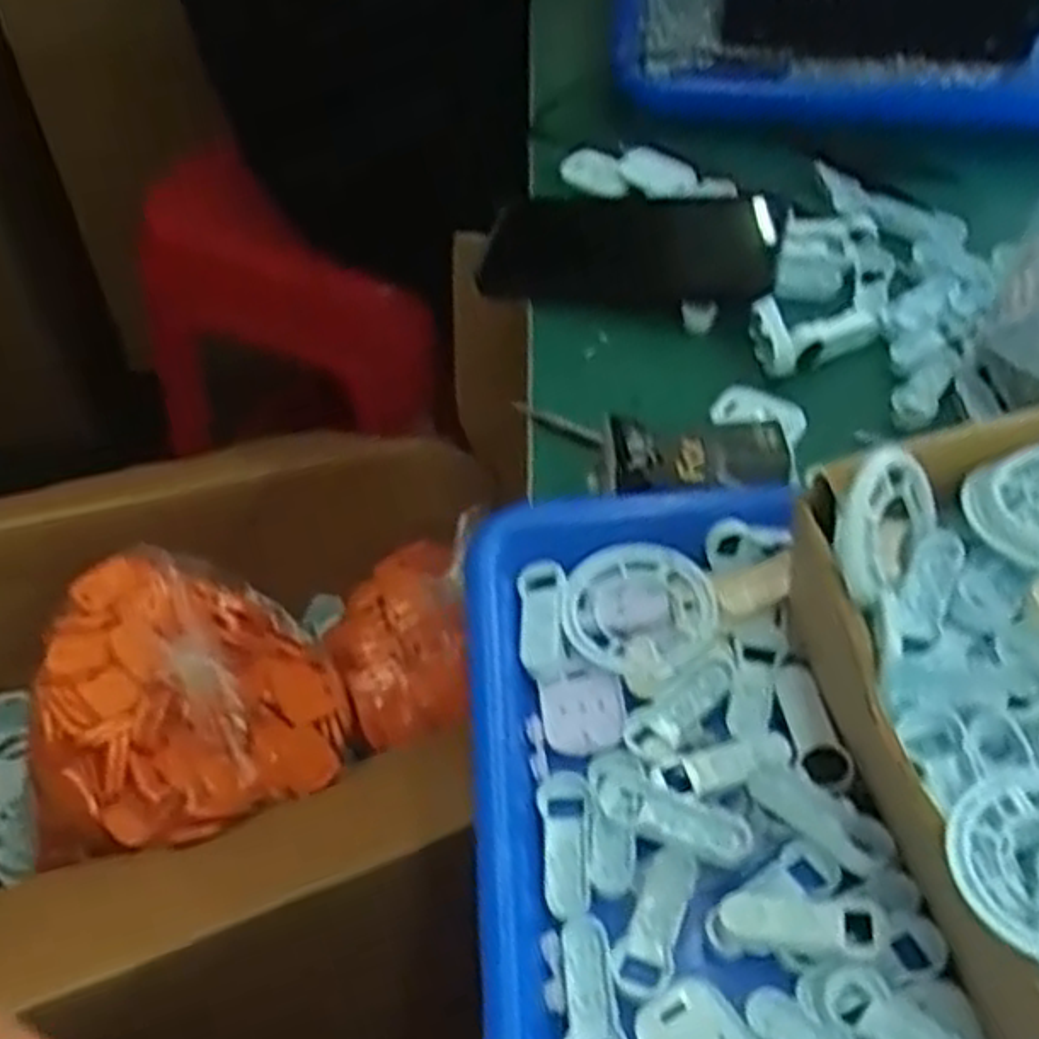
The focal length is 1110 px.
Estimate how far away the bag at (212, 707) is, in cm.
71.2
